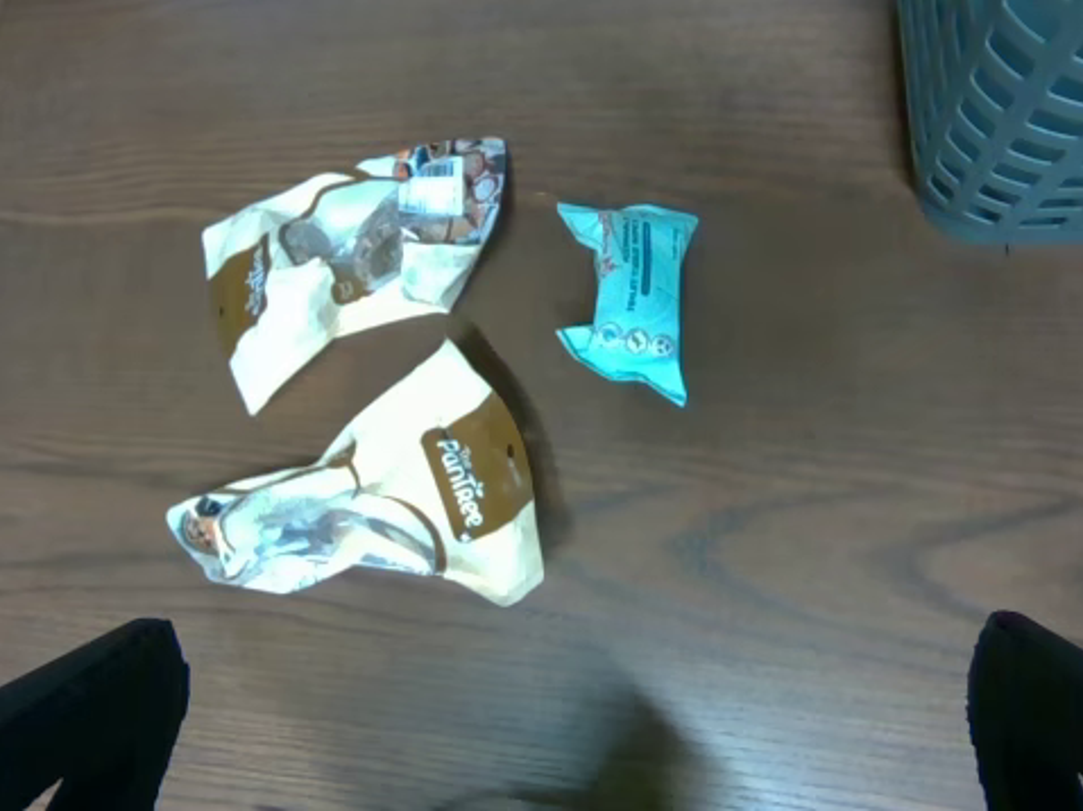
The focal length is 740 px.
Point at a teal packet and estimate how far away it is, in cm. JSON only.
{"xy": [628, 345], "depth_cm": 40.5}
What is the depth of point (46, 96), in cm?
59.5
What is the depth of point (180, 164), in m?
0.550
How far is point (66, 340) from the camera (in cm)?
53.1
